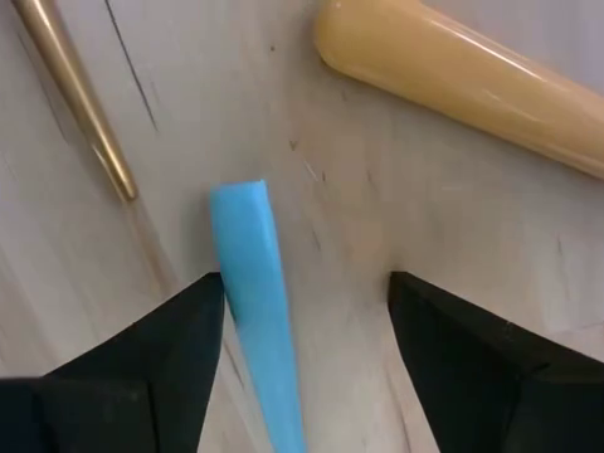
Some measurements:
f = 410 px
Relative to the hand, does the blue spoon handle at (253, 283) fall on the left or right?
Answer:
left
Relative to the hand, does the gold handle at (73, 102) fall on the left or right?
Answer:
left
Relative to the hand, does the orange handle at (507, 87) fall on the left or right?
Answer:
right
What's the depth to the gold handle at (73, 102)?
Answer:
9.5 cm
